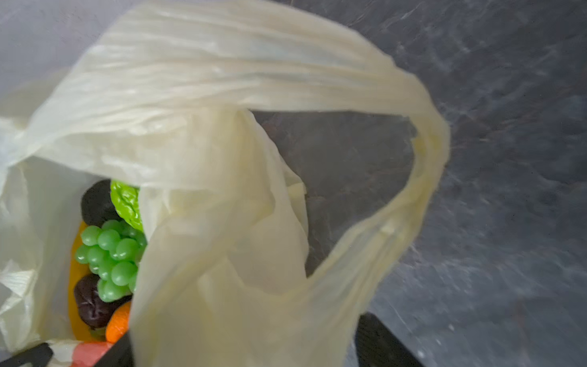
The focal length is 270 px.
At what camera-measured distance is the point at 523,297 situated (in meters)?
0.148

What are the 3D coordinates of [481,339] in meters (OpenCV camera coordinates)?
(0.094, 0.074, 0.153)

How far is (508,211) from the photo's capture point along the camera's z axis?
0.153 meters

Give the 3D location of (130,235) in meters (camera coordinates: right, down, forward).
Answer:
(-0.152, 0.045, 0.233)

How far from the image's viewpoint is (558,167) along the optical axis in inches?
5.77

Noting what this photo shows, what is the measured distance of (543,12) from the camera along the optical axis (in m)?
0.155

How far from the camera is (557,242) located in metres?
0.145

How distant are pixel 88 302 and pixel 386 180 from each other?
288 mm

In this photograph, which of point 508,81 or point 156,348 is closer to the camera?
point 156,348

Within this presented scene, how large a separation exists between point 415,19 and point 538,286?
156 mm

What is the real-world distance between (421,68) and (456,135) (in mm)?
46

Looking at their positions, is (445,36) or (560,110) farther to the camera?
(445,36)

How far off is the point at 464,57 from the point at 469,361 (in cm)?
15.6

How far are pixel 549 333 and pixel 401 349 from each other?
0.111 meters

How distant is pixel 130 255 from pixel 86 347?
0.320 ft

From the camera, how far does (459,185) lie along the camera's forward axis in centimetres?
16.4

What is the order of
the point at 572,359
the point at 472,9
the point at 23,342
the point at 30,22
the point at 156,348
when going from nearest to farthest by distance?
the point at 156,348 → the point at 572,359 → the point at 472,9 → the point at 23,342 → the point at 30,22

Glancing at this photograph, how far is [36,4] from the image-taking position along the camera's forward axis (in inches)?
9.89

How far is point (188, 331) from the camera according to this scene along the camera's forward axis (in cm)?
9.4

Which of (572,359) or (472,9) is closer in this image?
(572,359)

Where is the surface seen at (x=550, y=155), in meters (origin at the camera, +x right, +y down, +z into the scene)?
(0.124, -0.013, 0.148)

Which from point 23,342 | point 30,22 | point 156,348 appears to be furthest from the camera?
point 30,22

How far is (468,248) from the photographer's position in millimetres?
159
